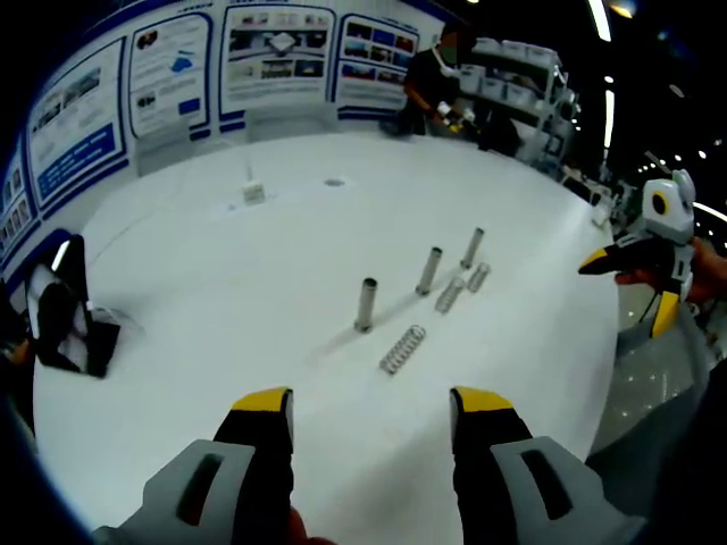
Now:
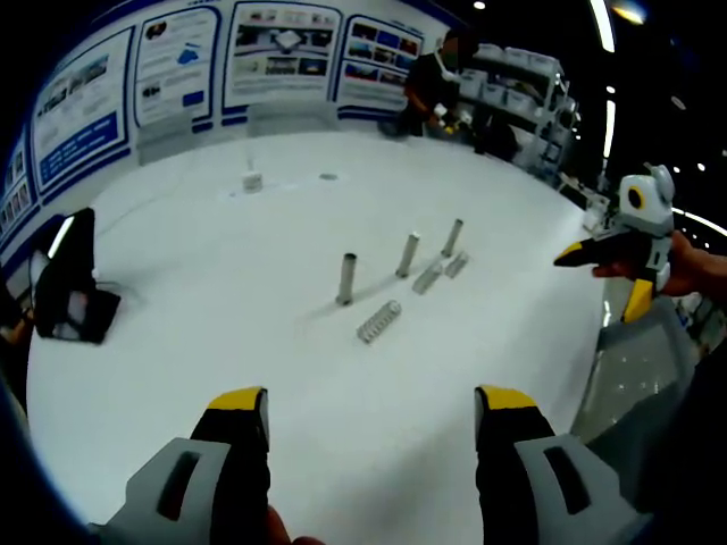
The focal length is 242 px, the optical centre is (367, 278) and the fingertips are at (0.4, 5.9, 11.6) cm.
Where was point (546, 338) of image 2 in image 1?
[570, 351]
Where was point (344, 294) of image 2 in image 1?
[363, 320]
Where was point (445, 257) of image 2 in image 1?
[465, 268]
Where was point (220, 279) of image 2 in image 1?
[224, 306]
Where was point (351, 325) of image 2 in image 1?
[373, 356]
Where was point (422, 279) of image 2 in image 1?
[444, 297]
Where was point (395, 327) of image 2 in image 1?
[420, 353]
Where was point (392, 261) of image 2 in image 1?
[411, 277]
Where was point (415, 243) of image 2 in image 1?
[438, 257]
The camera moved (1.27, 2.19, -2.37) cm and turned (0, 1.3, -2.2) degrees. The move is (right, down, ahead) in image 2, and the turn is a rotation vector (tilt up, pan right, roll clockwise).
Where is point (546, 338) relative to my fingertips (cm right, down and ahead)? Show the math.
Match in image 1: (570, 351)
Lens distortion: too large to triangulate
Depth by eye ≈ 24.3 cm
Right of the camera ≈ 23.3 cm
Down from the camera ≈ 7.9 cm
From the fingertips = (right, down, depth) - fingertips = (23.3, 7.9, 24.3) - (0.4, 5.9, 11.6) = (22.9, 2.0, 12.7) cm
Would the fingertips close on that exact spot? no
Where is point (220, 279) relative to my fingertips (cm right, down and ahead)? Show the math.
Match in image 1: (224, 306)
Lens distortion: too large to triangulate
Depth by eye ≈ 23.6 cm
Right of the camera ≈ -16.5 cm
Down from the camera ≈ 0.2 cm
From the fingertips = (right, down, depth) - fingertips = (-16.5, 0.2, 23.6) - (0.4, 5.9, 11.6) = (-16.9, -5.7, 12.0) cm
Would the fingertips close on that exact spot? no
